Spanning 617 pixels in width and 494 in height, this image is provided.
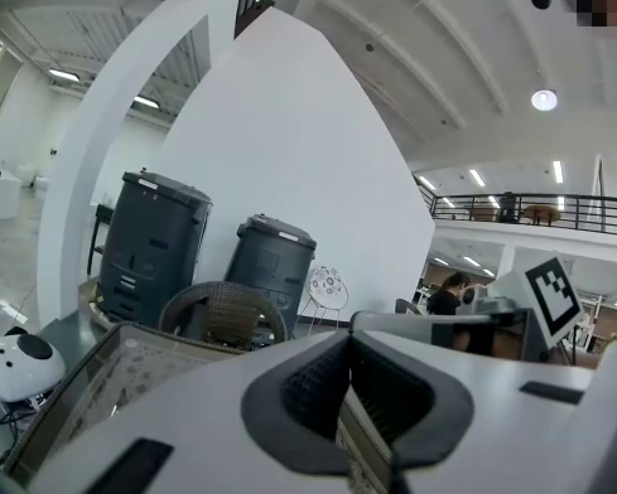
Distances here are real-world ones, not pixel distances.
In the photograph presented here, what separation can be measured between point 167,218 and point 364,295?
7.699ft

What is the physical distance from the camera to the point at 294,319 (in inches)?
58.34

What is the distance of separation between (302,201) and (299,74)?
1.56m

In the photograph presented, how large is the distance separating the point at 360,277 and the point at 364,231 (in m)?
0.63

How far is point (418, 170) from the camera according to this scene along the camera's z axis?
234.12 inches

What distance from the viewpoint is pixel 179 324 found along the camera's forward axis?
1.23 metres

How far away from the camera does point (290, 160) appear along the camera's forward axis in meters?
1.98

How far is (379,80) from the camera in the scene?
4.31 meters

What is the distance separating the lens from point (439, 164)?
513.1cm

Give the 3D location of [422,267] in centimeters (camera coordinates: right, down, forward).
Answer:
(194.6, 37.9, 291.2)

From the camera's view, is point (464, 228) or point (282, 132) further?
point (464, 228)

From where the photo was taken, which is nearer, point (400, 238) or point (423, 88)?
point (400, 238)

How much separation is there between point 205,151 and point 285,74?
1.28 metres

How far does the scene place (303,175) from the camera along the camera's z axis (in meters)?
2.05

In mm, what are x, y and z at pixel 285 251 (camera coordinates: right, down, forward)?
(-157, 31, 1322)

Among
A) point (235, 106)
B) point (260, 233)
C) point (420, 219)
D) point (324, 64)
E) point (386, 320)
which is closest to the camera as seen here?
point (386, 320)

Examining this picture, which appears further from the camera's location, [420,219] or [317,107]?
[420,219]

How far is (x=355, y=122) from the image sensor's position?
213.8 cm

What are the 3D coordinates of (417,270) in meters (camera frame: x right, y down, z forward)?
(1.814, 0.412, 2.869)

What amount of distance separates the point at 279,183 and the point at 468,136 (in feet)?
20.81

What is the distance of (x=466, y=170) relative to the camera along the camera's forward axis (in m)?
5.12

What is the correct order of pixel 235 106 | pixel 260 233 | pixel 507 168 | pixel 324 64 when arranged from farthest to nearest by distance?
pixel 507 168, pixel 324 64, pixel 235 106, pixel 260 233

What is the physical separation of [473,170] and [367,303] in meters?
6.45
